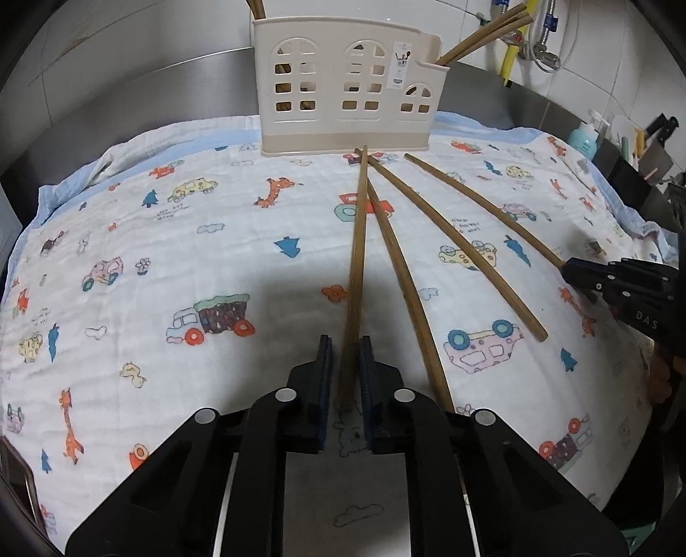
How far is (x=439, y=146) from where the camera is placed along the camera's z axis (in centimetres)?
29.2

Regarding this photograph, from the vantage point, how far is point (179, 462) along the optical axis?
0.159ft

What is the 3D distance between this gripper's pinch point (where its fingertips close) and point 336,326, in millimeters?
12

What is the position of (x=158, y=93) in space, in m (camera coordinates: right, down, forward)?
(-0.233, -0.228, 0.204)

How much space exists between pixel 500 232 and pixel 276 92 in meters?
0.233

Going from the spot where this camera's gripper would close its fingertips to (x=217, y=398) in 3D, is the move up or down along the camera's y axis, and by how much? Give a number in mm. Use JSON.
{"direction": "down", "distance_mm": 24}

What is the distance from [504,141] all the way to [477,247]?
0.340 meters

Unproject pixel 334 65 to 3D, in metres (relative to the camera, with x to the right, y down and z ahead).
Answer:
(-0.010, -0.186, 0.176)

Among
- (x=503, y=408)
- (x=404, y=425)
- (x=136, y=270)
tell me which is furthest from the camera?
(x=136, y=270)

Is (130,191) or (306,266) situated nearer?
(306,266)

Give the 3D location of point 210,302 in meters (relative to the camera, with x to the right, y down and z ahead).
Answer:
(-0.078, 0.014, 0.138)

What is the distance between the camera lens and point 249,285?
0.484 feet

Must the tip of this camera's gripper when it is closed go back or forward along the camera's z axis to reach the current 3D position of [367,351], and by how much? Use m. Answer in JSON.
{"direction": "back", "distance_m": 0.023}

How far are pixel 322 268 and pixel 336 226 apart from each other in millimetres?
38

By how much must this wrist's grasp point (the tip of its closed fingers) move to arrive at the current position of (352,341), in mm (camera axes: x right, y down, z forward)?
(4, -2, 2)

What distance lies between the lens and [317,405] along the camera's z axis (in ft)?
0.253

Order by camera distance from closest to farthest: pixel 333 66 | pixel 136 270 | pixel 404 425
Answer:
pixel 404 425, pixel 136 270, pixel 333 66

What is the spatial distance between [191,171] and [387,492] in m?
0.300

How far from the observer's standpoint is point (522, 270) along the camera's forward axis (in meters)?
0.172

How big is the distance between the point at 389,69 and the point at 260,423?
0.273m

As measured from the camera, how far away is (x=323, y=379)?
0.298 ft

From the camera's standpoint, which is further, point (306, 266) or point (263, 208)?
point (263, 208)

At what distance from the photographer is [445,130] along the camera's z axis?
0.336 metres

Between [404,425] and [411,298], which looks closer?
[404,425]

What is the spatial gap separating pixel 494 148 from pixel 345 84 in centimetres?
26.9

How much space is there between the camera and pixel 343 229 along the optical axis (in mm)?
181

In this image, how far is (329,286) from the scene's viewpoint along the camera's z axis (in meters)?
0.151
